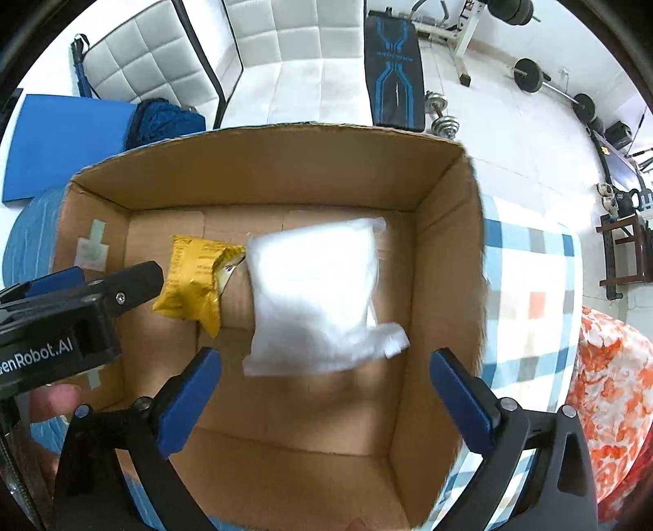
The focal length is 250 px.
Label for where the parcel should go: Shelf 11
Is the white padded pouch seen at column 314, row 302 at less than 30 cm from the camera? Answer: yes
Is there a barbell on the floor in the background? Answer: Yes, there is
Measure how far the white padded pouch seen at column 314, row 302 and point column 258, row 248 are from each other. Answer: about 5.5 cm
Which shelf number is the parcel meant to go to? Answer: Shelf 11
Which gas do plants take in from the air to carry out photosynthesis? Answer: Carbon dioxide
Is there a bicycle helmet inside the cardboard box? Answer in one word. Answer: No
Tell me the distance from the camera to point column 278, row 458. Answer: about 19.0 cm
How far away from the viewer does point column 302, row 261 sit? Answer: about 16.4 cm
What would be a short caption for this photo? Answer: Robot gripper over an open cardboard box
